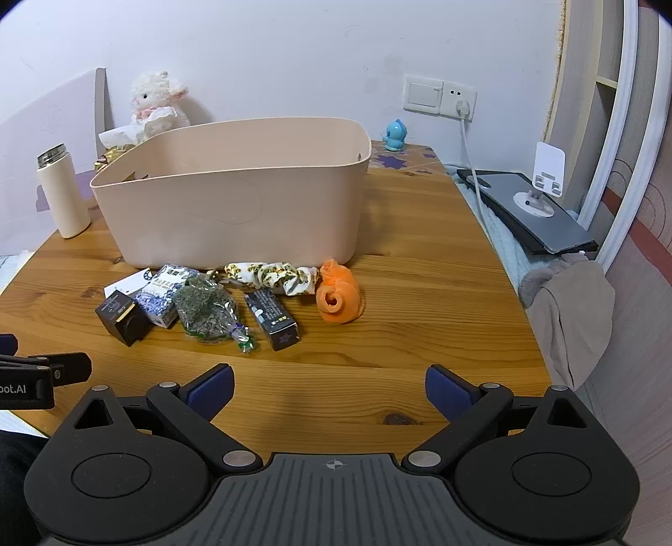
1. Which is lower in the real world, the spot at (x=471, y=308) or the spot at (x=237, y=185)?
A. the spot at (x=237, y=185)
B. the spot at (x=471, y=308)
B. the spot at (x=471, y=308)
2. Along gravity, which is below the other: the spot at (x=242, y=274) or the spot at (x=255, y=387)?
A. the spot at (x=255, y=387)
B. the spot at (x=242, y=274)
A. the spot at (x=255, y=387)
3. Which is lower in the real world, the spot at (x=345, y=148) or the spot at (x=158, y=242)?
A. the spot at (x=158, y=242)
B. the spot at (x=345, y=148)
A. the spot at (x=158, y=242)
